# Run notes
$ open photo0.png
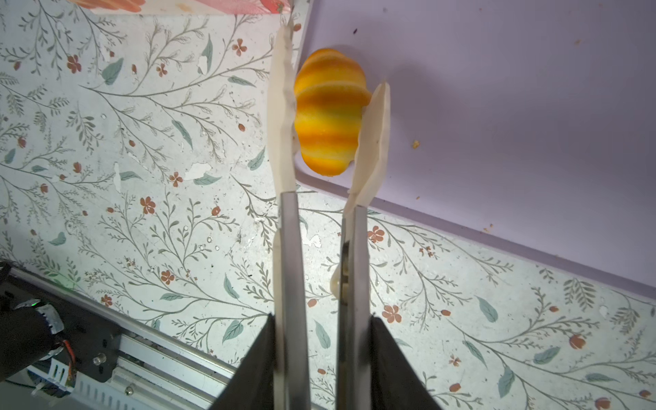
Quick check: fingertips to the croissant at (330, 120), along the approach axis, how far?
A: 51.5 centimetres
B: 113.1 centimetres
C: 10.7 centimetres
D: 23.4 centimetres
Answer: C: 10.7 centimetres
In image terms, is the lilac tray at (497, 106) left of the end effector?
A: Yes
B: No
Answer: B: No
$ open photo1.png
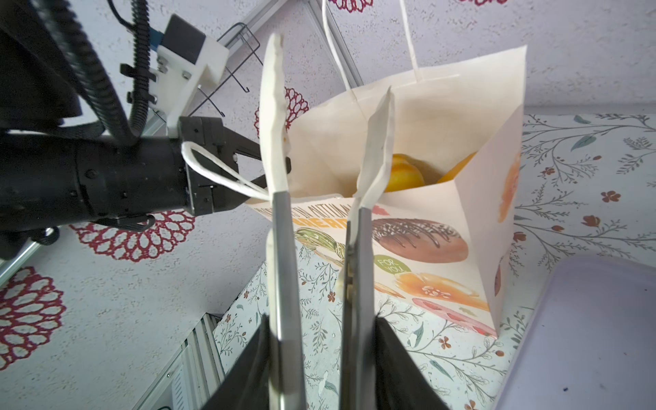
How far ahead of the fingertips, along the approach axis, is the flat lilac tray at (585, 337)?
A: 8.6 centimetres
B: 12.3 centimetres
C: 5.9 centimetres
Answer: A: 8.6 centimetres
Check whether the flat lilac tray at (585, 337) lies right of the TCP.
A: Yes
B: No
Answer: A: Yes
